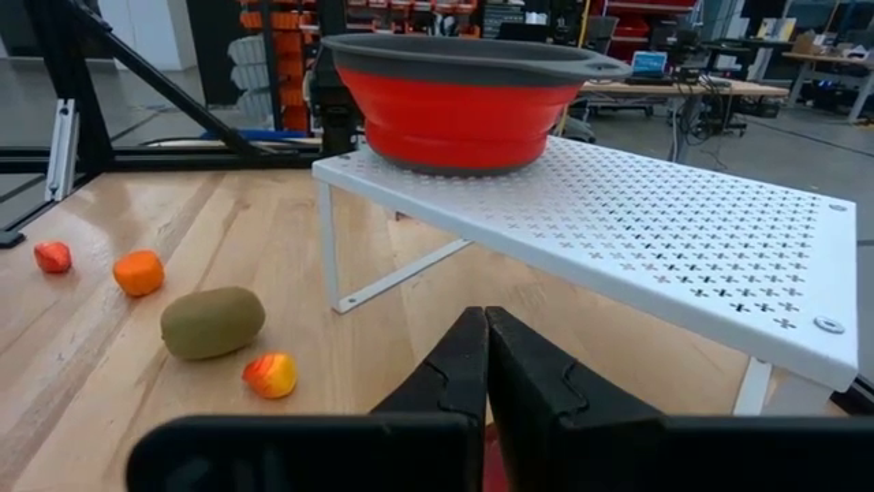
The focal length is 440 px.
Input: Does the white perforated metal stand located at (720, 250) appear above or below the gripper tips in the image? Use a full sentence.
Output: In the image, the white perforated metal stand located at (720, 250) is above the gripper tips.
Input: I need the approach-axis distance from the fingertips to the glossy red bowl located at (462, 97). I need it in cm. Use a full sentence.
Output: The glossy red bowl located at (462, 97) lies ahead of the gripper tips, along the gripper axis, by 16.5cm.
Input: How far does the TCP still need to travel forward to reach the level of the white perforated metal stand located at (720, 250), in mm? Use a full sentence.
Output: Looking down the gripper's axis, the fingertips are behind the white perforated metal stand located at (720, 250) by 115mm.
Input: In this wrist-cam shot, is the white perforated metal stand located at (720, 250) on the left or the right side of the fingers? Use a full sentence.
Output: Relative to my fingers, the white perforated metal stand located at (720, 250) is on my right.
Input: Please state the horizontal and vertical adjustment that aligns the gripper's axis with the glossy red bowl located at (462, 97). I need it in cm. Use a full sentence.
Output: To center the glossy red bowl located at (462, 97) on the tool axis, the gripper moves 0.2cm to the right and 4.8cm up.
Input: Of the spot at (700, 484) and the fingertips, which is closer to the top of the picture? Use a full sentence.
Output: The fingertips are nearer the top of the picture than the spot at (700, 484).
